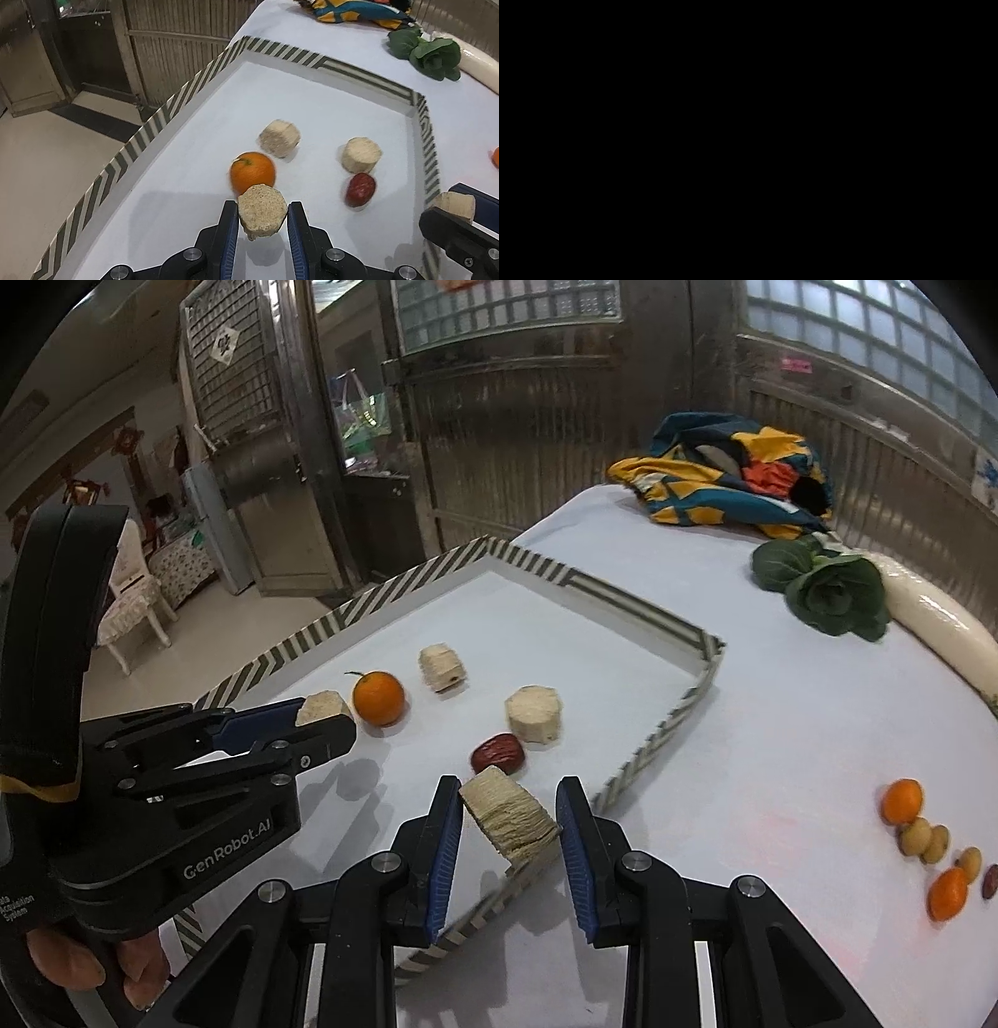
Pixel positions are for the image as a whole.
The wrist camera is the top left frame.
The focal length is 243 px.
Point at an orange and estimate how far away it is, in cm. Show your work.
Pixel: (253, 172)
Endpoints: (229, 177), (275, 165)
Apparent size = √((275 - 229)² + (177 - 165)²) = 48 px
True size ≈ 3.2 cm
Distance = focal length × true size / apparent size = 243 × 3.2 / 48 = 16.2 cm
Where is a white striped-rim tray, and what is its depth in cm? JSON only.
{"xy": [367, 81], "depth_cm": 24.5}
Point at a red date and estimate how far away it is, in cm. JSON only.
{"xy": [360, 189], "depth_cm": 16.6}
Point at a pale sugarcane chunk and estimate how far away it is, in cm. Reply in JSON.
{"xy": [263, 216], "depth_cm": 11.4}
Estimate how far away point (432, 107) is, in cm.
27.2
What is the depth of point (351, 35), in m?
0.384
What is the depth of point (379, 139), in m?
0.222
